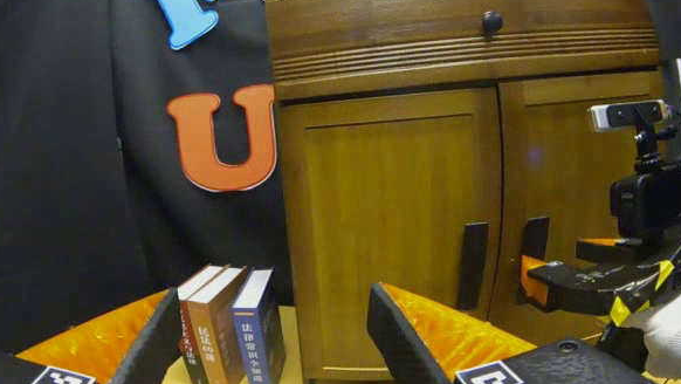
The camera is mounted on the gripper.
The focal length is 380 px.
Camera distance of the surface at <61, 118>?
0.673m.
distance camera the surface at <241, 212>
0.950m.
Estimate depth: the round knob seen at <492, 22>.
0.370m.
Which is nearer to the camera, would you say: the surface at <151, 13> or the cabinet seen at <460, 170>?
The cabinet seen at <460, 170>.
